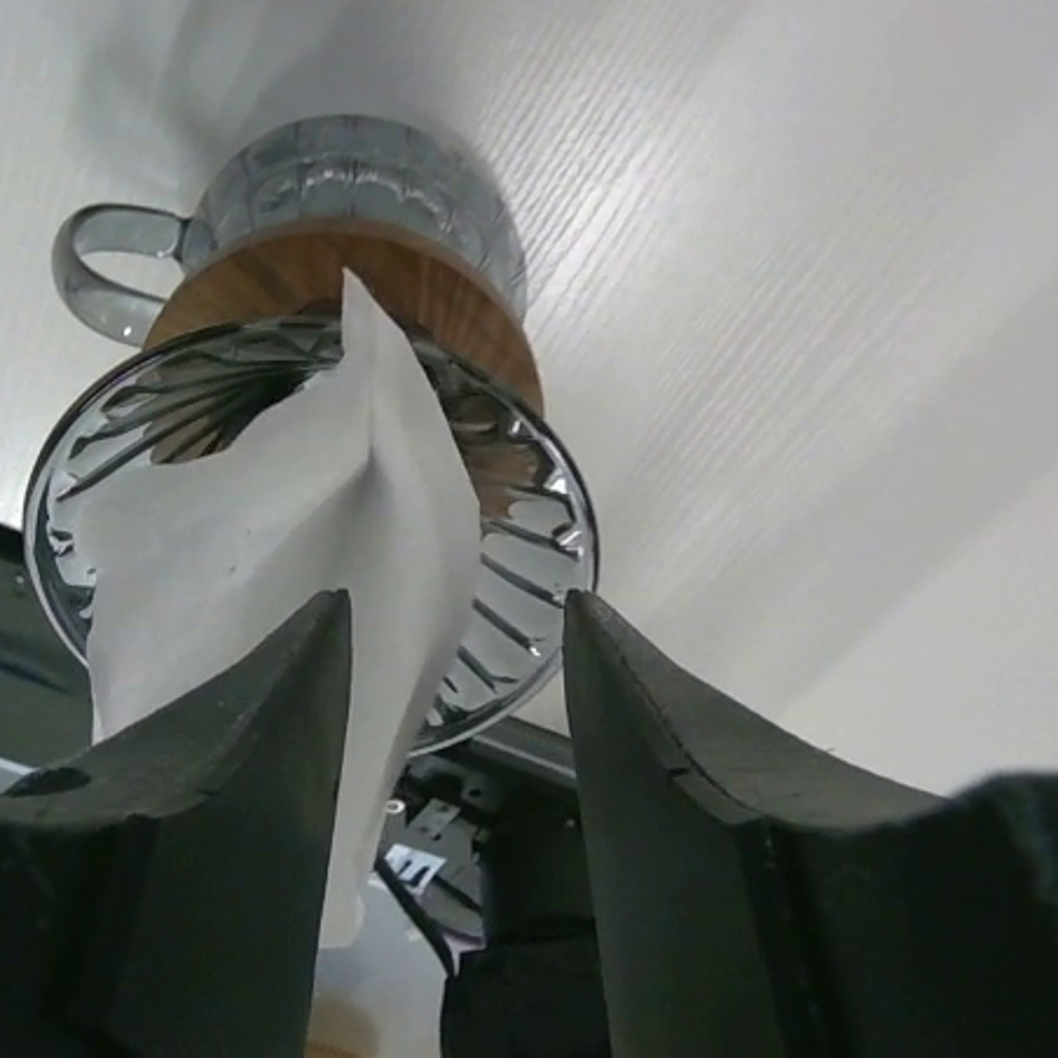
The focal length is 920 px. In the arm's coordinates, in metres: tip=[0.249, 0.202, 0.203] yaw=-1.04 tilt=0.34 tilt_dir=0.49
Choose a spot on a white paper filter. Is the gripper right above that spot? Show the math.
White paper filter: at (340, 490)
Where the gripper would land: (455, 605)
Error right in the picture ≈ -0.018 m
Error up in the picture ≈ 0.019 m
Picture right, in the arm's axes = (cos(yaw), sin(yaw)) = (cos(-1.04), sin(-1.04)) = (0.506, -0.862)
Picture up, in the arm's axes = (-sin(yaw), cos(yaw)) = (0.862, 0.506)
Move = error right × picture right + error up × picture up = -0.018 × (0.506, -0.862) + 0.019 × (0.862, 0.506) = (0.007, 0.025) m
Target = tip + move = (0.249, 0.202) + (0.007, 0.025) = (0.256, 0.227) m
Length of the move = √(0.007² + 0.025²) = 0.026 m
Lined up (within 0.02 m)? 0.026 ≥ 0.02, so no
